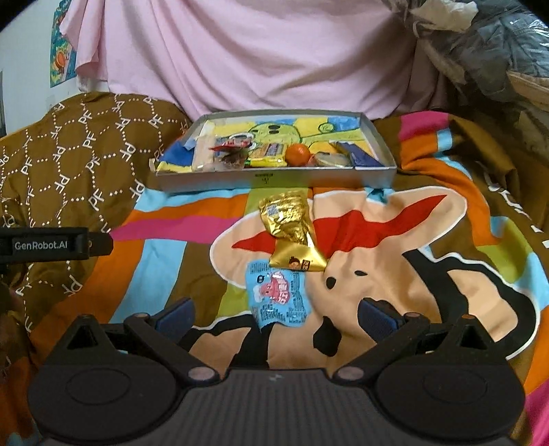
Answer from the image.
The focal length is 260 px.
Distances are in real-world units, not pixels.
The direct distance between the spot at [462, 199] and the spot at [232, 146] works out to 31.4 cm.
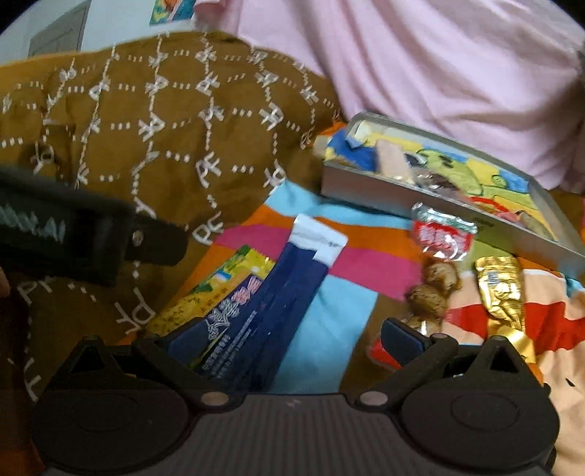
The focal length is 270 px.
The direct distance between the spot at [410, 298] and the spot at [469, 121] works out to 38.1 cm.
